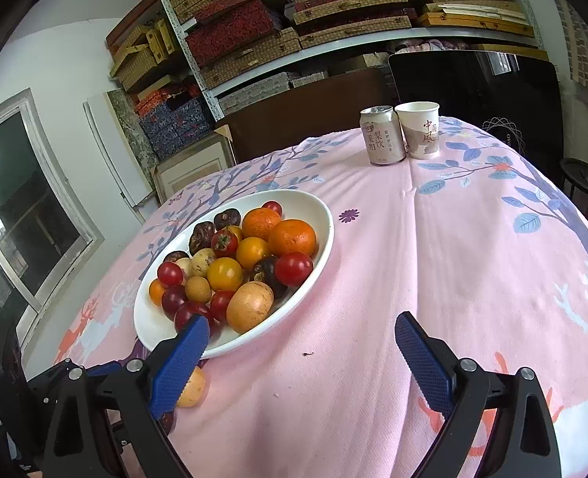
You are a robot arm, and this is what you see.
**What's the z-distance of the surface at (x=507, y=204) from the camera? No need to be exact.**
Around 174 mm

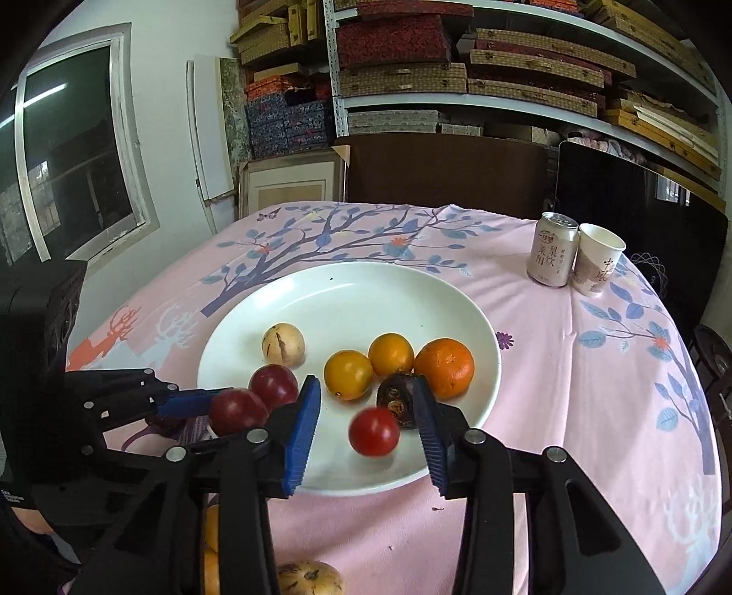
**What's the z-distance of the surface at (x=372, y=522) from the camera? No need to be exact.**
Around 143 mm

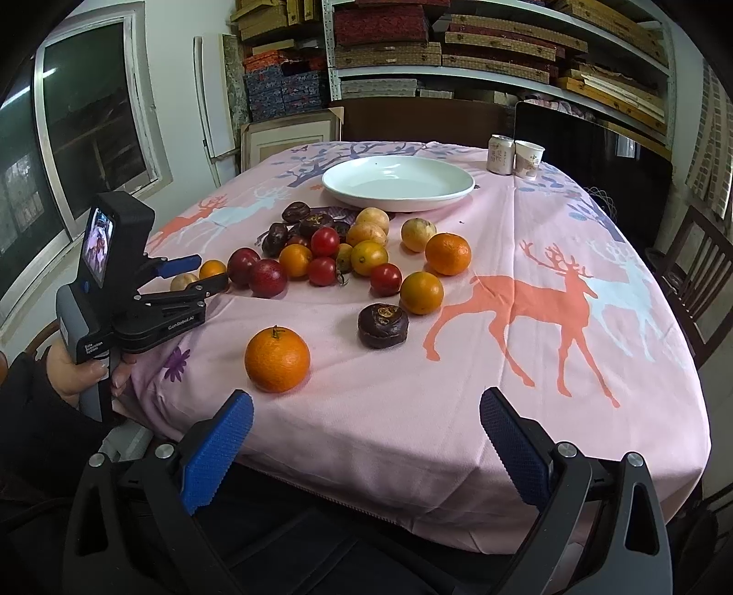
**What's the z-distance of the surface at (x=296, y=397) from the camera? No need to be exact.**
Around 178 mm

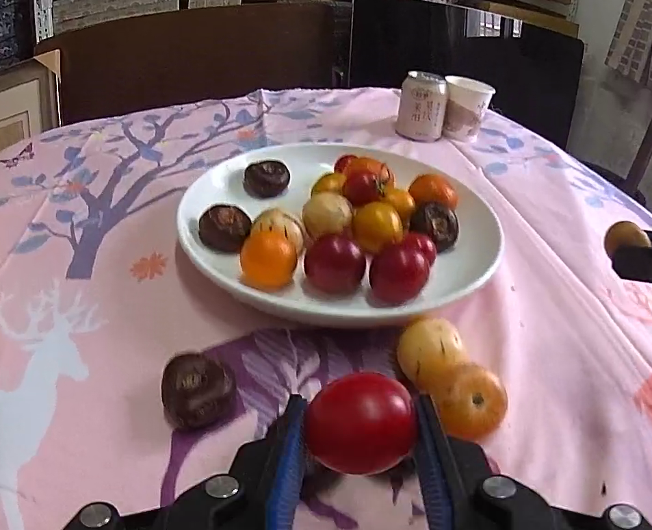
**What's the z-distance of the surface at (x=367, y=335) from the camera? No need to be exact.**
Around 265 mm

